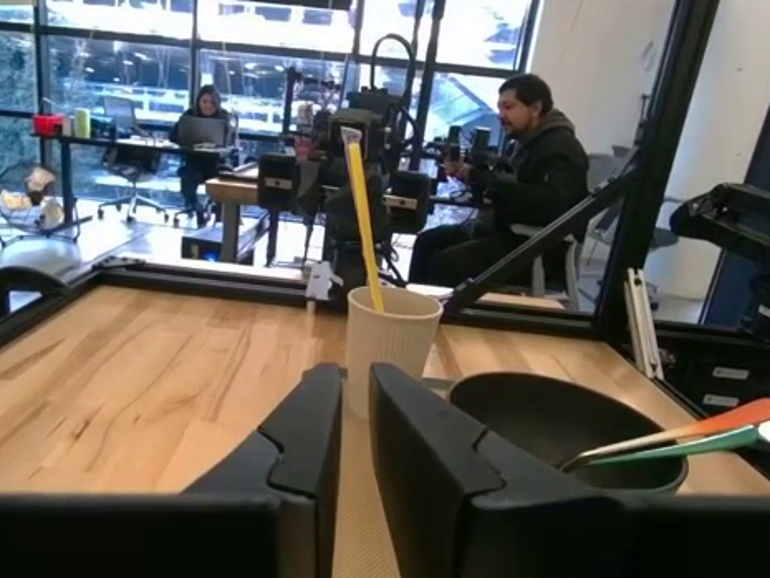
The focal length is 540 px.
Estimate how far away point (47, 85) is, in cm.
412.8
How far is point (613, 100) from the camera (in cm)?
383.8
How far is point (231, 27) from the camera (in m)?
3.967
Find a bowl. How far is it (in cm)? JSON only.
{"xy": [548, 414], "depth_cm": 41.5}
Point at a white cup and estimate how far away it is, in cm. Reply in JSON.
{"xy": [391, 335], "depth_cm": 45.0}
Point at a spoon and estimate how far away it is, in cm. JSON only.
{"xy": [762, 409], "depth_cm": 33.2}
